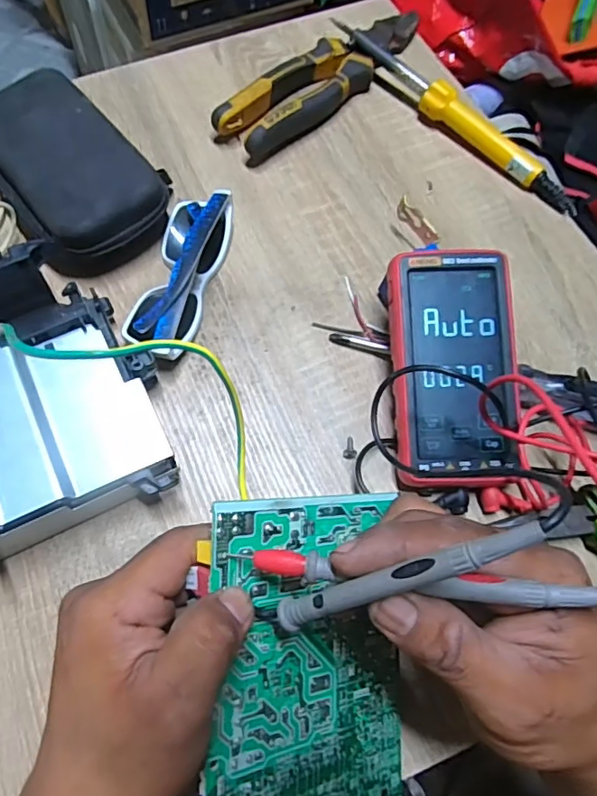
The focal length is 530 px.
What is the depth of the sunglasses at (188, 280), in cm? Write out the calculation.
Edges: (222, 189), (157, 339)
True span across the line of sight ≈ 11.8 cm
Apparent span = √((222 − 157)² + (339 − 189)²) = 163 px
Distance from the camera = focal length × true span ÷ apparent span = 530 × 11.8 ÷ 163 = 38.4 cm
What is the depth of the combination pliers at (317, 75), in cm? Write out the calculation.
Edges: (217, 142), (415, 13)
True span across the line of sight ≈ 21.0 cm
Apparent span = √((415 − 217)² + (142 − 13)²) = 236 px
Distance from the camera = focal length × true span ÷ apparent span = 530 × 21.0 ÷ 236 = 47.2 cm
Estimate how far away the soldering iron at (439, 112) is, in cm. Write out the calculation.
Edges: (338, 20), (570, 214)
True span across the line of sight ≈ 25.7 cm
Apparent span = √((570 − 338)² + (214 − 20)²) = 302 px
Distance from the camera = focal length × true span ÷ apparent span = 530 × 25.7 ÷ 302 = 45.1 cm
